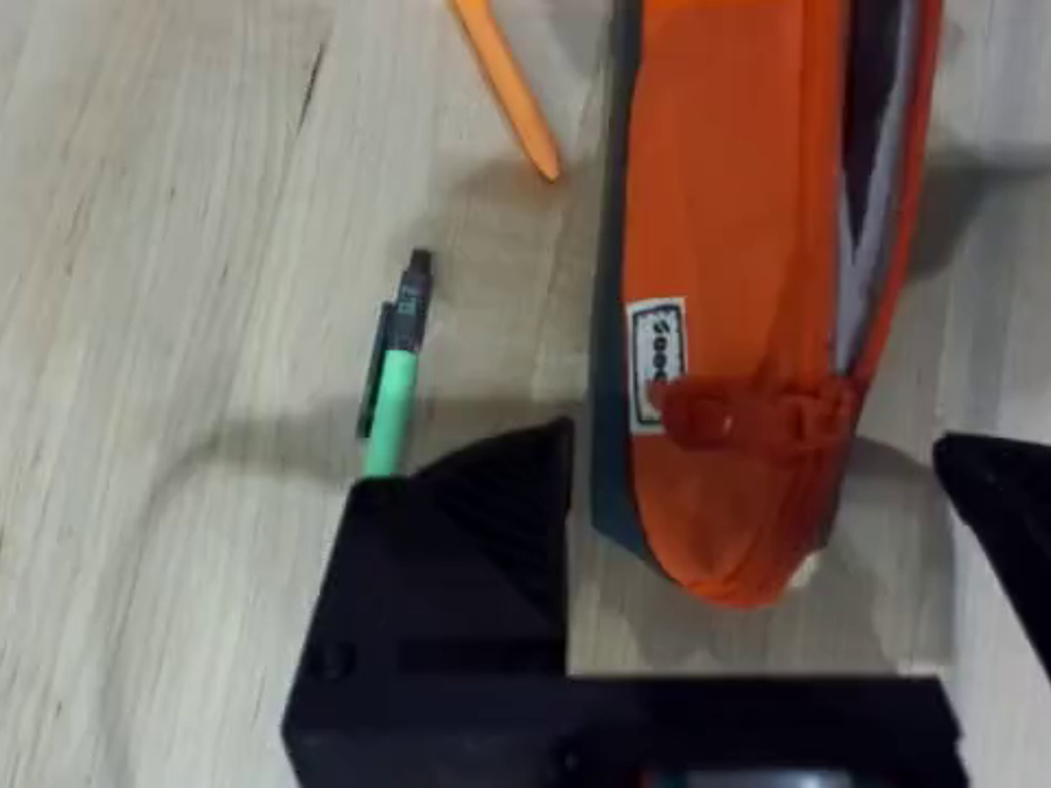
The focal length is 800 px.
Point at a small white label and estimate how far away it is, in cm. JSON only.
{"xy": [657, 314], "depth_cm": 21.5}
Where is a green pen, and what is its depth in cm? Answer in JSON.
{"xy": [390, 392], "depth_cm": 24.7}
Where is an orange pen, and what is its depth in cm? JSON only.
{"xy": [482, 31], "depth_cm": 26.7}
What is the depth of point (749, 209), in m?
0.203
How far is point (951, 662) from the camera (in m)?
0.260
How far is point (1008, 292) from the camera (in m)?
0.280
